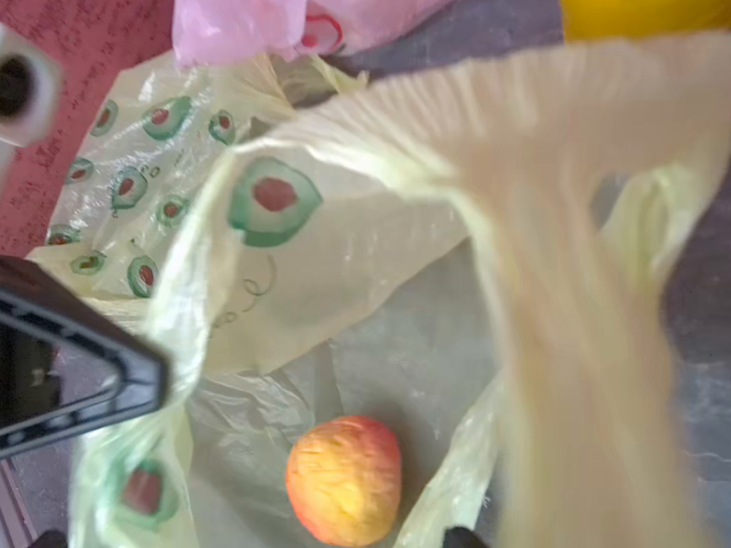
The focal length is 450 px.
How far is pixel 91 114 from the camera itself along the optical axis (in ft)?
1.846

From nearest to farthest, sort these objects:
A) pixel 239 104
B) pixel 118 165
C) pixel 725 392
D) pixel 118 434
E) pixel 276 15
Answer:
pixel 118 434 → pixel 725 392 → pixel 276 15 → pixel 239 104 → pixel 118 165

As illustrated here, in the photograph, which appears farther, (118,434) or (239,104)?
(239,104)

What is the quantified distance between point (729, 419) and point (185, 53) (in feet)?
1.262

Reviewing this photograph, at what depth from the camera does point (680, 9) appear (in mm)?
295

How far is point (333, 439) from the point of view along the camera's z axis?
0.873 ft

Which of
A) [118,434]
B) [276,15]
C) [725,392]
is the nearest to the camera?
[118,434]

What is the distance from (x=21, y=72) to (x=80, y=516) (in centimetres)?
14.2

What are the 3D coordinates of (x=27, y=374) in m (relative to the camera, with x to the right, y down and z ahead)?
(-0.115, 0.032, 0.131)

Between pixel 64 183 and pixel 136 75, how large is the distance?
17.3 cm

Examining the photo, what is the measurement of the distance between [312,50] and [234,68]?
9.4 centimetres

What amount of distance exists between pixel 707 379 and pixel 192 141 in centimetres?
45.3

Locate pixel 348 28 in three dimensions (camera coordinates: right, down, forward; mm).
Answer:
(-18, -180, 378)

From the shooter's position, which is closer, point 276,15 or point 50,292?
point 50,292

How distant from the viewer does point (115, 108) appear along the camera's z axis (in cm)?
51.8

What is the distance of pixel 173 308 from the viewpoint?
123 mm

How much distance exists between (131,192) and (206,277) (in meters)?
0.472

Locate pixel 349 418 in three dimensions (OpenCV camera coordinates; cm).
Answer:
(-1.2, 8.2, 28.1)

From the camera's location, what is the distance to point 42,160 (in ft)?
1.710

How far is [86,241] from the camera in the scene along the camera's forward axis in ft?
1.684

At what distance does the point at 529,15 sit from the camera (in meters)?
0.390

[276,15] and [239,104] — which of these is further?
[239,104]

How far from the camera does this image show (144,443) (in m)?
0.129
